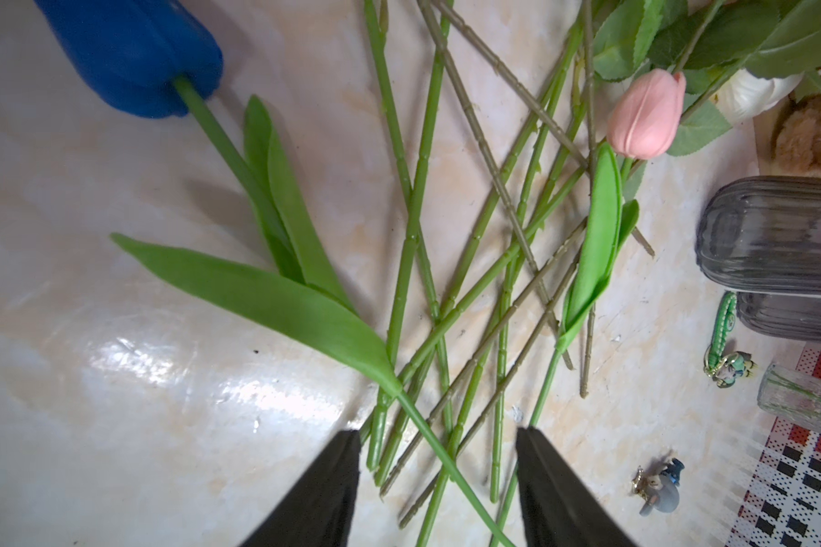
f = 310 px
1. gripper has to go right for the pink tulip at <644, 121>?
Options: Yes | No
Yes
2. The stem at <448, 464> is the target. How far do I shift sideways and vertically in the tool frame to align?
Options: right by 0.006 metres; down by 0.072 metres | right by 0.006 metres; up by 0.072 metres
right by 0.006 metres; down by 0.072 metres
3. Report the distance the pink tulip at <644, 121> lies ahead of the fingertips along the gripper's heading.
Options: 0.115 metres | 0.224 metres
0.115 metres
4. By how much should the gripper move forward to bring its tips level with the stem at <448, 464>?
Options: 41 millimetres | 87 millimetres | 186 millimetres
41 millimetres
